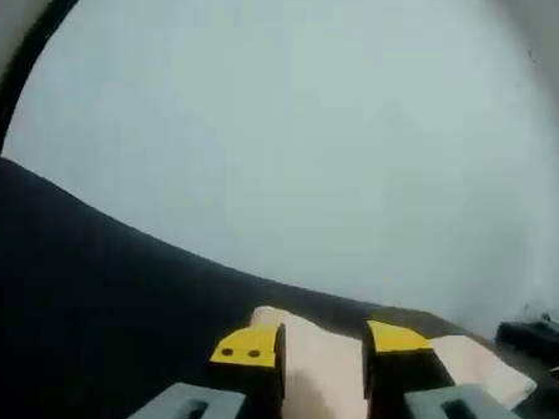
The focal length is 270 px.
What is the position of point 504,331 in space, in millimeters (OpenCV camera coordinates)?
(1099, 640, 859)

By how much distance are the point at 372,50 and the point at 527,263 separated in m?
1.38

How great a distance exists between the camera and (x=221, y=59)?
448mm

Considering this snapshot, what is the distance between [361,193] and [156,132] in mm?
446

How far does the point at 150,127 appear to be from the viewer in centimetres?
42.9

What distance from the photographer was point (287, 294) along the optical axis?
446mm

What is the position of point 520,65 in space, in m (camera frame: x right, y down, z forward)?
(1.234, -0.796, 0.791)

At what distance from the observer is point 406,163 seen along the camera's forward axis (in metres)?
0.60

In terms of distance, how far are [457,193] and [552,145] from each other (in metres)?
1.26

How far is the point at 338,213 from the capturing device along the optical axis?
0.56m

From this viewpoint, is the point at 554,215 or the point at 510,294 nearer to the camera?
the point at 510,294

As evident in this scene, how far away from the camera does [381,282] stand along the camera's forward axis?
0.62 m

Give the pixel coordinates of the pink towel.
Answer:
[326, 407]

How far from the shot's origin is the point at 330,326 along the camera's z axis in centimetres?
34.9

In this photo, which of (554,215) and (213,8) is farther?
(554,215)

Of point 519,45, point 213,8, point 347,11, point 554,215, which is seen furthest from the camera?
point 554,215

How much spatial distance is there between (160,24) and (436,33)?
790 mm

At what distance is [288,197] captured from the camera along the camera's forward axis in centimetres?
52.2
